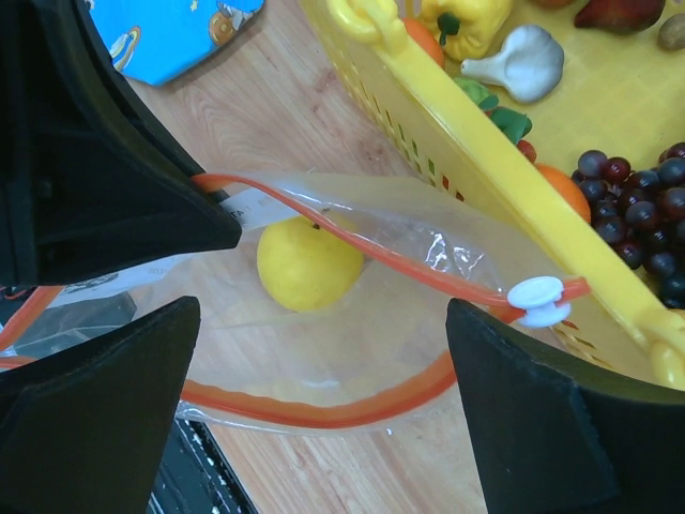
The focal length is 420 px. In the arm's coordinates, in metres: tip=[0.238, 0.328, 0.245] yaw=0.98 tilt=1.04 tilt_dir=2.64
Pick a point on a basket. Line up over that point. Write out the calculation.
Basket: pixel (619, 327)
Spot straight below the gripper: (366, 318)
Gap right in the picture ≈ 0.099 m
Gap up in the picture ≈ -0.006 m
Picture right, in the arm's axes = (cos(yaw), sin(yaw)) = (cos(0.98), sin(0.98)) = (0.557, 0.830)
Picture up, in the arm's axes = (-sin(yaw), cos(yaw)) = (-0.830, 0.557)
Move = gap right · picture right + gap up · picture up = 0.099 · (0.557, 0.830) + (-0.006) · (-0.830, 0.557) = (0.060, 0.079) m
Goal = tip + move = (0.238, 0.328) + (0.060, 0.079) = (0.298, 0.407) m
Distance to move = √(0.060² + 0.079²) = 0.099 m
Already lined up (within 0.02 m)? 0.099 ≥ 0.02, so no
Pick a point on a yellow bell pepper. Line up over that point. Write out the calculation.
Yellow bell pepper: pixel (467, 26)
Spot straight below the gripper: (366, 318)
Gap right in the picture ≈ 0.088 m
Gap up in the picture ≈ 0.233 m
Picture right, in the arm's axes = (cos(yaw), sin(yaw)) = (cos(0.98), sin(0.98)) = (0.557, 0.830)
Picture up, in the arm's axes = (-sin(yaw), cos(yaw)) = (-0.830, 0.557)
Move = gap right · picture right + gap up · picture up = 0.088 · (0.557, 0.830) + 0.233 · (-0.830, 0.557) = (-0.144, 0.203) m
Goal = tip + move = (0.238, 0.328) + (-0.144, 0.203) = (0.094, 0.531) m
Distance to move = √((-0.144)² + 0.203²) = 0.249 m
Already lined up (within 0.02 m)? 0.249 ≥ 0.02, so no
